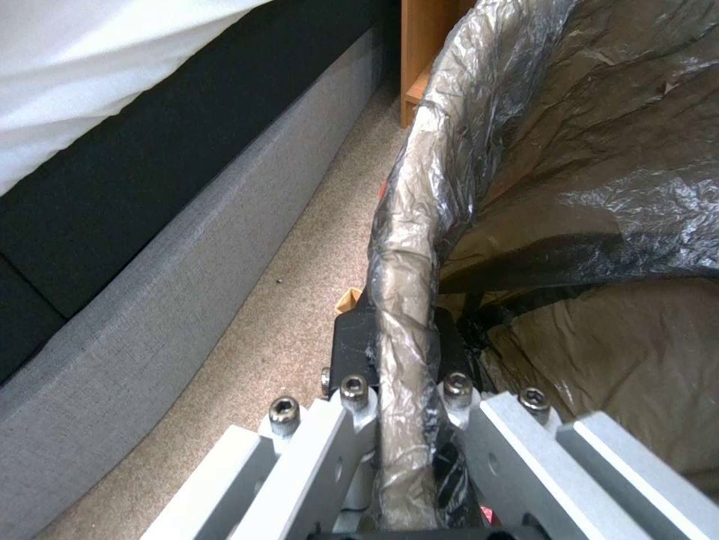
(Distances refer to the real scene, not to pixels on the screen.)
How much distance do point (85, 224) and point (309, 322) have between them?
11.84 inches

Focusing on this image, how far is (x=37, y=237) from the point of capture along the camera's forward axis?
1.000 feet

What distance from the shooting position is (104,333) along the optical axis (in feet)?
1.152

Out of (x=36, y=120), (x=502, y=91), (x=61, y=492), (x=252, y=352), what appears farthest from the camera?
(x=252, y=352)

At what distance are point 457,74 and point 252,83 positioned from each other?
367 mm

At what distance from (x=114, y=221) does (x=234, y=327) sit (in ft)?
0.709

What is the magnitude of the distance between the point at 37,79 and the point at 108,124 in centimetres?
6.6

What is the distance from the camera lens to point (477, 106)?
132mm

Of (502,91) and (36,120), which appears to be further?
(36,120)

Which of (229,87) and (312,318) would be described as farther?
(312,318)

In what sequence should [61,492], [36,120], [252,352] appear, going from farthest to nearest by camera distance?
[252,352]
[61,492]
[36,120]

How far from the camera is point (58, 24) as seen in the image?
0.255 m

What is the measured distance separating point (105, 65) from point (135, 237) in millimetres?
127

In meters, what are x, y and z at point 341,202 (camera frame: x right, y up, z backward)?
(-0.031, 0.096, -0.671)

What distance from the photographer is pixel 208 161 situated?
1.354 ft

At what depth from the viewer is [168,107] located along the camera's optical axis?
0.360 meters

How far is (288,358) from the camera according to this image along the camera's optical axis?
530 millimetres

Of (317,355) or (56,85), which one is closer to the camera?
(56,85)

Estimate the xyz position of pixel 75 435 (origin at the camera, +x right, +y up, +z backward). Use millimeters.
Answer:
(-287, -124, -365)

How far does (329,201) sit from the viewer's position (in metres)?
0.670

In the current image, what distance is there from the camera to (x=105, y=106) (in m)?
0.304

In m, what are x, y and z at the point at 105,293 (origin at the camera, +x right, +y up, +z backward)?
(-0.248, -0.016, -0.356)

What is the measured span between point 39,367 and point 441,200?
387 millimetres
